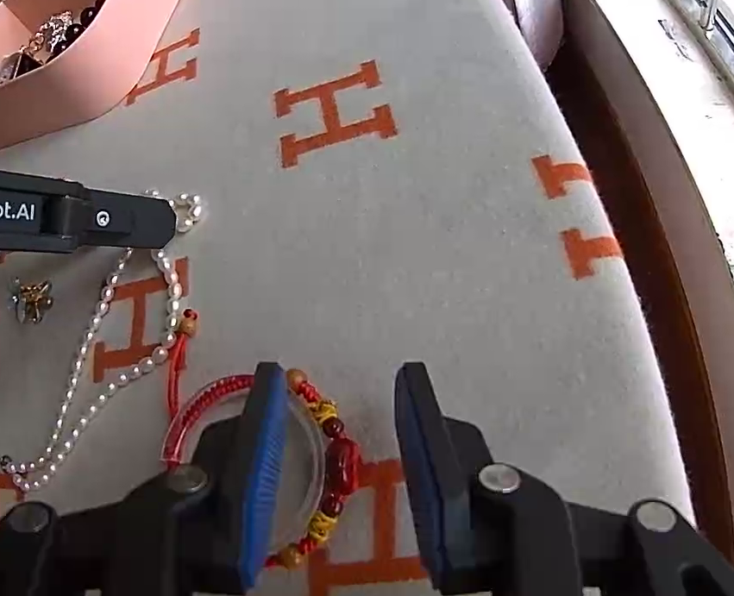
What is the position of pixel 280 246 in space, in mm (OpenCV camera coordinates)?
(-30, -18, 181)

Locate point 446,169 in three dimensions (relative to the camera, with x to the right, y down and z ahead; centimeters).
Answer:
(2.7, -4.3, 17.2)

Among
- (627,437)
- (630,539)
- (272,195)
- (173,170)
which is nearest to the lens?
(630,539)

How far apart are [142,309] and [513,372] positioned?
0.135 metres

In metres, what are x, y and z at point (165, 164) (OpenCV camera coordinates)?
(-0.090, -0.058, 0.217)

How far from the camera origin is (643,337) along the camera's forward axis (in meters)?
0.134

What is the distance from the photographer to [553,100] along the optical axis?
172 millimetres

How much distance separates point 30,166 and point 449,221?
0.248m

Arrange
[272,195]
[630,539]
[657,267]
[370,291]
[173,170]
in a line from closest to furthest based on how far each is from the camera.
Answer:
[630,539] < [370,291] < [272,195] < [173,170] < [657,267]

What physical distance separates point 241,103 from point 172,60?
0.072 metres

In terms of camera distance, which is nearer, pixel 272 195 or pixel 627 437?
pixel 627 437

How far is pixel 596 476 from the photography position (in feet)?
0.407

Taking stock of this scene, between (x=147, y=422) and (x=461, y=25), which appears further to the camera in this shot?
(x=461, y=25)

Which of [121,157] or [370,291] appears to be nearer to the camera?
[370,291]

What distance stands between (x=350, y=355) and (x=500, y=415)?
0.157ft

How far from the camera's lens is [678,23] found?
56.9cm

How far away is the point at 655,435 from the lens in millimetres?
123

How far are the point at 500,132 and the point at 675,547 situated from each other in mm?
143

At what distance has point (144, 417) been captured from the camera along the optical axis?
171 millimetres

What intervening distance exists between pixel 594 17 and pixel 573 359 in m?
0.727

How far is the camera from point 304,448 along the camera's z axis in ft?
0.489

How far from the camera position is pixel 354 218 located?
17.5 centimetres

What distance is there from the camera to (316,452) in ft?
0.465
